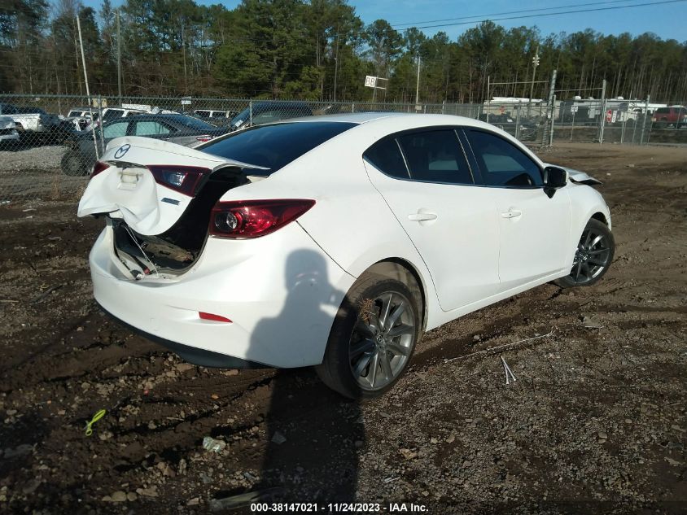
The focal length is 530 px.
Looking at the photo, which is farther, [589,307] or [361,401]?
[589,307]

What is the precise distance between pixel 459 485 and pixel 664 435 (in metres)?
1.24

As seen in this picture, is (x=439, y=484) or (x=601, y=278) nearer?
(x=439, y=484)

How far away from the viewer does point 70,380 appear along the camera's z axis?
11.0 ft

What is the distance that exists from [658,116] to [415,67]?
142 ft

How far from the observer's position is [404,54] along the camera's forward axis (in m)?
77.7

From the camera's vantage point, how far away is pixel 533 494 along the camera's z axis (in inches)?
95.0

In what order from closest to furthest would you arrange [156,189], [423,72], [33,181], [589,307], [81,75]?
[156,189], [589,307], [33,181], [81,75], [423,72]

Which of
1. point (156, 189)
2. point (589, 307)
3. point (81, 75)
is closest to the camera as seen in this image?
point (156, 189)

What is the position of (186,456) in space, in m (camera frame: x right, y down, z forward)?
(-0.79, 1.00, 2.66)

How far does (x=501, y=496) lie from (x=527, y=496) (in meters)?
0.11

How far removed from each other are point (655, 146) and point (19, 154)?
27.9 meters

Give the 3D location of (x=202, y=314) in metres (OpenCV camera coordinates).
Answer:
(-0.70, 0.28, 2.62)

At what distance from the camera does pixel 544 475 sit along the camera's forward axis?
2.53 meters

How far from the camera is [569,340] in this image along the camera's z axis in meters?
4.04

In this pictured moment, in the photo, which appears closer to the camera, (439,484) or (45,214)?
(439,484)

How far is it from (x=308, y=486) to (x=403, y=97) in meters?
75.0

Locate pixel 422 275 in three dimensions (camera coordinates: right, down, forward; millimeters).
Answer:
(492, 111, 3262)

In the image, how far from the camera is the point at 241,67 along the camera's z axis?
51.6 metres

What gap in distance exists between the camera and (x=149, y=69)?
164 feet

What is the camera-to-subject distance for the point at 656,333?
416cm

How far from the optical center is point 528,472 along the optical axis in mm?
2557

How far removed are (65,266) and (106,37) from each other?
56112mm
